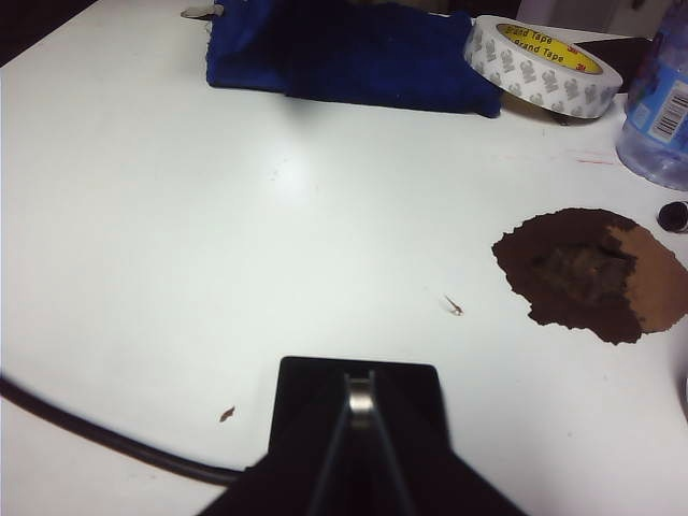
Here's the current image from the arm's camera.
**From the camera's viewpoint, is the point at (446, 129) closer in than the point at (540, 208)? Yes or no?**
No.

**Which sits closer to the camera, the point at (284, 205) or the point at (650, 98), in this frame?**
The point at (284, 205).

**Where along the depth axis is the point at (266, 144), counting from the camera? Report lengths in centimeters.**
Approximately 30.3 centimetres.

**From where the camera stands, is the point at (43, 313) or the point at (544, 178) closer?**
The point at (43, 313).

